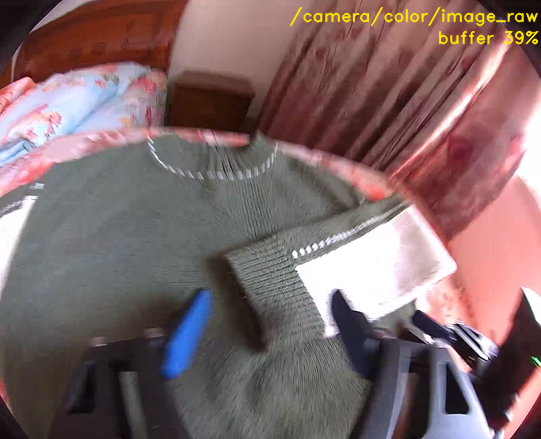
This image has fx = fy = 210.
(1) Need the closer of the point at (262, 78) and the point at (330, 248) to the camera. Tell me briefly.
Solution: The point at (330, 248) is the nearer one.
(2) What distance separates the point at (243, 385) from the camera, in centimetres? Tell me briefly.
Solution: Estimated at 11.2 centimetres.
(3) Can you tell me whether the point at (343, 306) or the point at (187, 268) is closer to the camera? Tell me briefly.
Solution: The point at (343, 306).
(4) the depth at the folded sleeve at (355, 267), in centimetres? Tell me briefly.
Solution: 17.9 centimetres, roughly.
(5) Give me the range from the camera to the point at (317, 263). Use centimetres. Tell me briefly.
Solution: Roughly 16.6 centimetres from the viewpoint.
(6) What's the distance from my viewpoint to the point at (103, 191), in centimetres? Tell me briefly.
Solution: About 13.4 centimetres from the camera.
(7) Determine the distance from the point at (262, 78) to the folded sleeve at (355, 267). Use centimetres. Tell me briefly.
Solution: Best guess: 152.1 centimetres.
